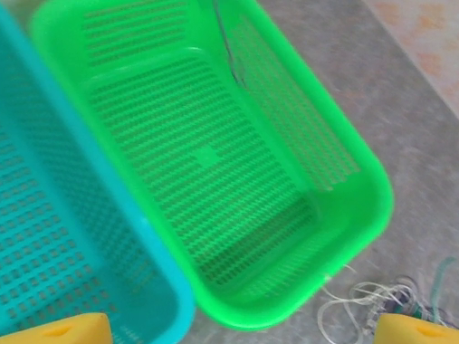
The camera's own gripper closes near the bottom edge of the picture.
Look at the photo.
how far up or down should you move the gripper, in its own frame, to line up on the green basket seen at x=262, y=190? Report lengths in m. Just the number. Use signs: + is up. -0.115
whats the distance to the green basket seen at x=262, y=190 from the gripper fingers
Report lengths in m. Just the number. 0.359
